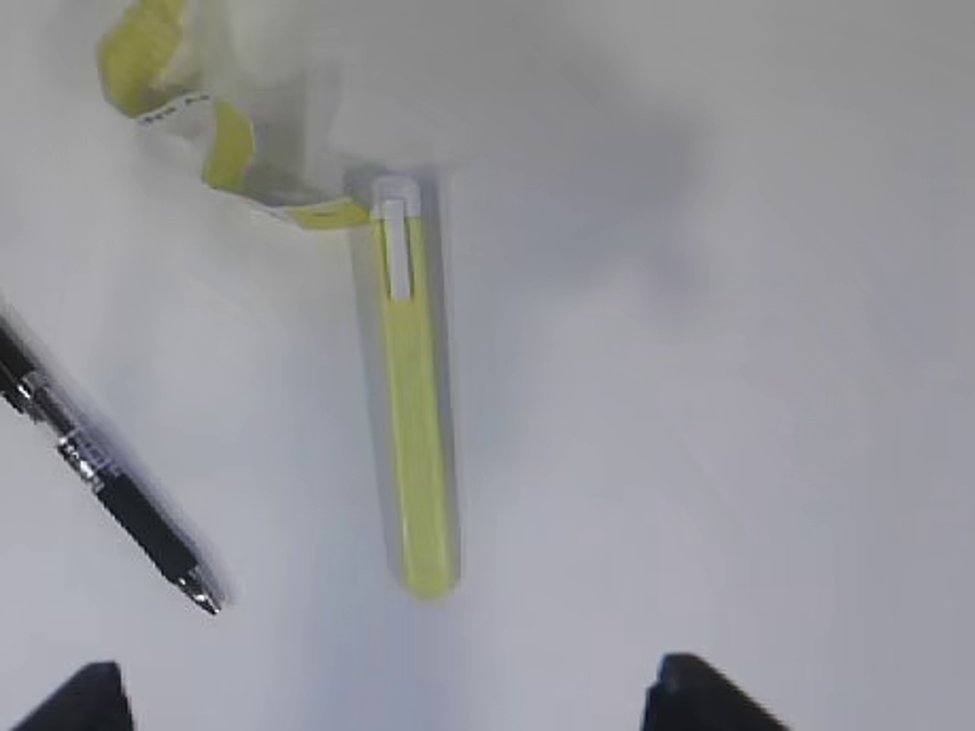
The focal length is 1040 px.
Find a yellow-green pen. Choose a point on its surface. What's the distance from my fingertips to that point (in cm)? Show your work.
Where the fingertips would meet: at (380, 687), depth ≈ 12.1 cm
Yellow-green pen: at (398, 207), depth ≈ 30.7 cm
Forward = object depth - fingertip depth = 30.7 - 12.1 = 18.6 cm
Right of the fingertips ≈ 0.3 cm
Down from the fingertips ≈ -10.3 cm
Straight-line distance = √(forward² + right² + down²) = √(18.6² + 0.3² + (-10.3)²) = 21.3 cm
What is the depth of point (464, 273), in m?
0.318
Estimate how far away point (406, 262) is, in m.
0.309
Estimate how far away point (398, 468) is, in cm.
32.0
